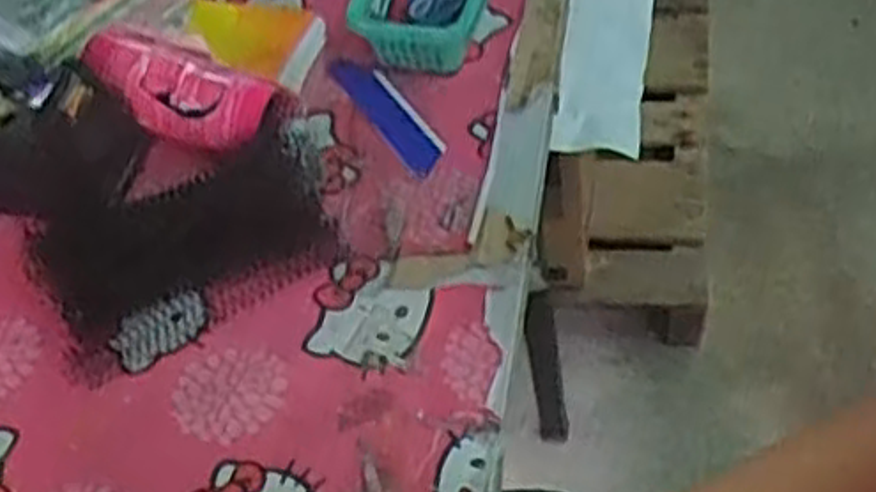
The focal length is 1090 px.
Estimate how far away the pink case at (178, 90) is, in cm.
74.9
